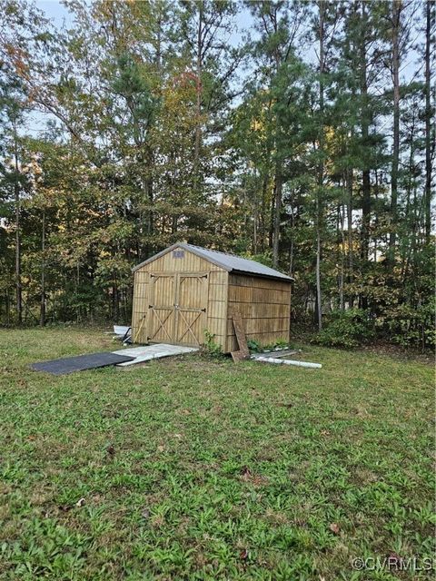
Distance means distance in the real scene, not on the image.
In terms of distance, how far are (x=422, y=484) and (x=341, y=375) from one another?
390 cm

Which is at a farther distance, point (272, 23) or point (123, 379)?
point (272, 23)

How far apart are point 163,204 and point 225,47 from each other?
7551 mm

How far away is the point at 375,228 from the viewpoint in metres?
10.9

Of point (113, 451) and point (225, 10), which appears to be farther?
point (225, 10)

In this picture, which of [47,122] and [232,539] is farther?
[47,122]

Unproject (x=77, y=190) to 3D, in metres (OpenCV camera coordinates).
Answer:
(-5.64, -4.03, 13.86)

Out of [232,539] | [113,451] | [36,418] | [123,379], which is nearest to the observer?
[232,539]

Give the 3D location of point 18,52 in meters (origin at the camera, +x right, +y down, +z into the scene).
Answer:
(-7.55, -9.03, 13.06)

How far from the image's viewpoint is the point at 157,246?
45.4 feet

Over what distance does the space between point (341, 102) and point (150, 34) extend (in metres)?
9.07

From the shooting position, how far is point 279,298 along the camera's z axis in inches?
394

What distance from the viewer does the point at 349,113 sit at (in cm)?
1009

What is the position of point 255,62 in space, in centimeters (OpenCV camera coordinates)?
(143, -865, 1305)

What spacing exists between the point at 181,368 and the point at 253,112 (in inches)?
410

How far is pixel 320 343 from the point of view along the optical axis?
1070 cm

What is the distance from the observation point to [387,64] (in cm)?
1101

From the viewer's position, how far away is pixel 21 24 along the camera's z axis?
12930 mm

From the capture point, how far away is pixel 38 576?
65.1 inches

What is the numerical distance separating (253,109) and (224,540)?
13562 mm

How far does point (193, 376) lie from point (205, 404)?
1598 mm

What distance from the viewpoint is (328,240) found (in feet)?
38.1

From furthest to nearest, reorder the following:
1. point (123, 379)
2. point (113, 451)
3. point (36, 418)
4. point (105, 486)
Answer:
point (123, 379) → point (36, 418) → point (113, 451) → point (105, 486)
